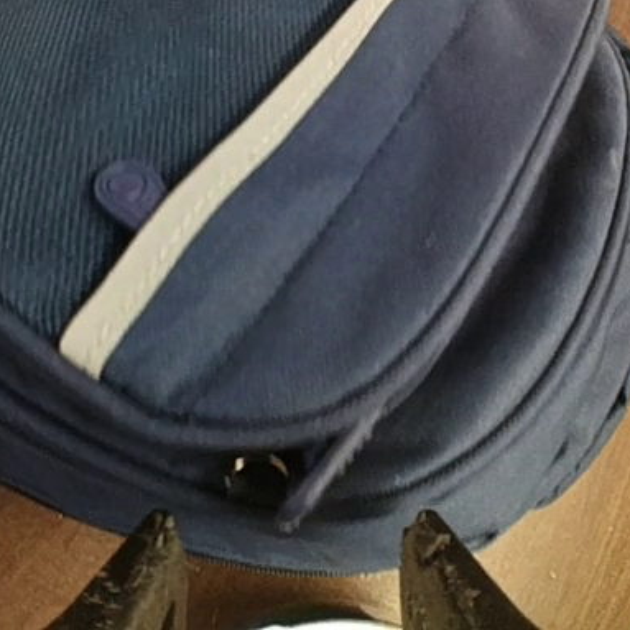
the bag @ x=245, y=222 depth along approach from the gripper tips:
1.4in
